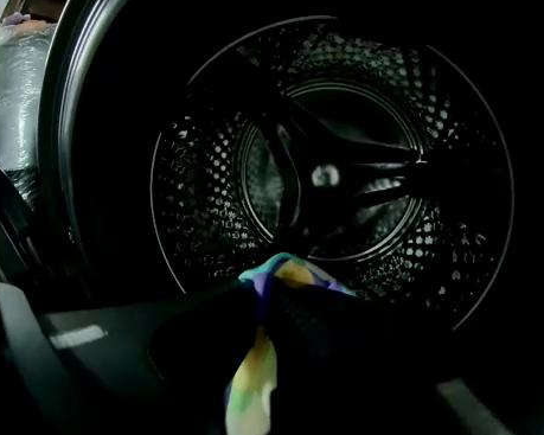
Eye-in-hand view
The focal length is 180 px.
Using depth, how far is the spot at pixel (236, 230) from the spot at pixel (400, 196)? 44.0 cm.
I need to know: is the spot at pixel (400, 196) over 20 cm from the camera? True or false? True.
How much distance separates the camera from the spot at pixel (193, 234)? 38.6 cm.
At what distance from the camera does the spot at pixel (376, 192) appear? 40.4 cm.
